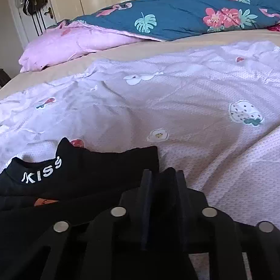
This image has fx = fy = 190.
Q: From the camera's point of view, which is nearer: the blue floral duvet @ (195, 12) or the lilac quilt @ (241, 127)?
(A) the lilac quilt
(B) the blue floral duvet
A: (A) the lilac quilt
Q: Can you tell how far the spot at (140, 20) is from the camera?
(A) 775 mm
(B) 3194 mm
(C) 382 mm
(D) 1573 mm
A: (A) 775 mm
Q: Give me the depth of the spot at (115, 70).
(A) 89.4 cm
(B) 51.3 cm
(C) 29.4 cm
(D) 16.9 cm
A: (B) 51.3 cm
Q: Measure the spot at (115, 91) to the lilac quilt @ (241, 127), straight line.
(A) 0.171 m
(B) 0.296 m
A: (B) 0.296 m
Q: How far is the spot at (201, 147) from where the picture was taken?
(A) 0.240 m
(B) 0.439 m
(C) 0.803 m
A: (A) 0.240 m
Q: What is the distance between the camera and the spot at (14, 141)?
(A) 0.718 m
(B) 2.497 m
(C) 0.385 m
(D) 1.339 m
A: (C) 0.385 m
